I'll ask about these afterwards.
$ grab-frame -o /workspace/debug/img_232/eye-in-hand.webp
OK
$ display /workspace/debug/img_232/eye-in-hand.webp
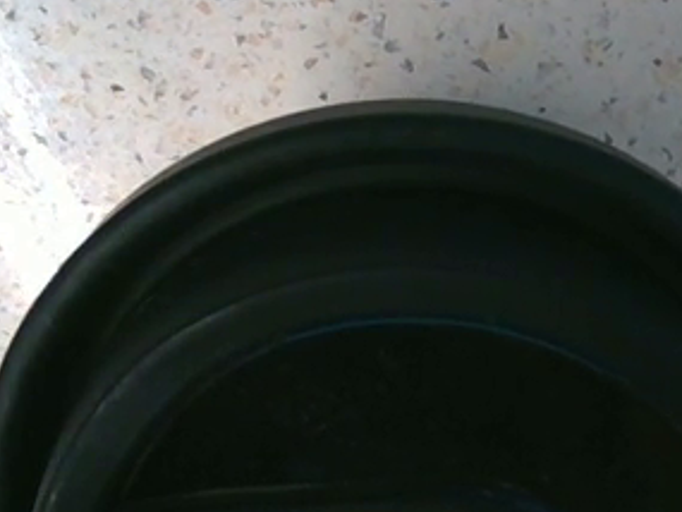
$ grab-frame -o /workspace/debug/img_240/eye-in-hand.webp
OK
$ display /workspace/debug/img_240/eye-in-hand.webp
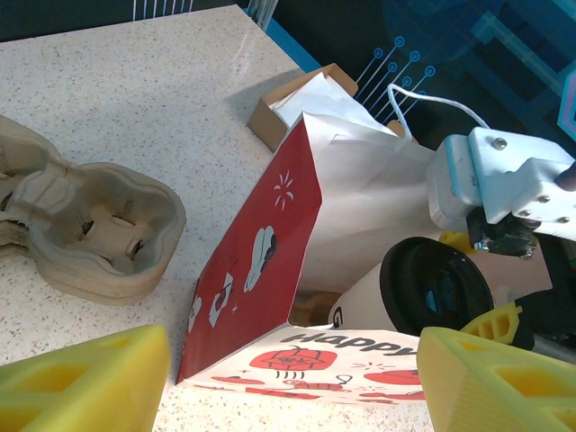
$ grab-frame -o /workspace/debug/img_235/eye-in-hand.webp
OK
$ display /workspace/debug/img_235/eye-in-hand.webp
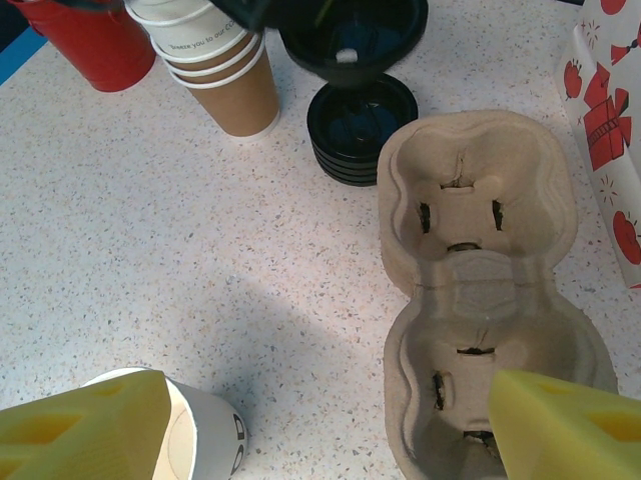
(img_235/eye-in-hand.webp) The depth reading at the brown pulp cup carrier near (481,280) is 8.0 inches.
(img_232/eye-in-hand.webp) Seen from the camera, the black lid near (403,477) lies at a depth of 3.2 inches.
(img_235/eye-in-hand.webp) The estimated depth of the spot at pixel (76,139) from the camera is 17.7 inches.
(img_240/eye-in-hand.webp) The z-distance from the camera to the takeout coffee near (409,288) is 8.9 inches.
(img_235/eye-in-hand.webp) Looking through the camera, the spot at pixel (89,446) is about 2.5 inches away.
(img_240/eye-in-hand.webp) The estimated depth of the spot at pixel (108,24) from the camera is 20.2 inches.
